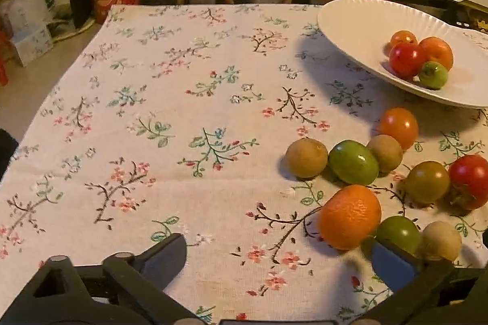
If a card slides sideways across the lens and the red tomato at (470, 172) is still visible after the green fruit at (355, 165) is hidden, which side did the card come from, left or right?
left
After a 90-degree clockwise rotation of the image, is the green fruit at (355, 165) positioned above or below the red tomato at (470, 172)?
above
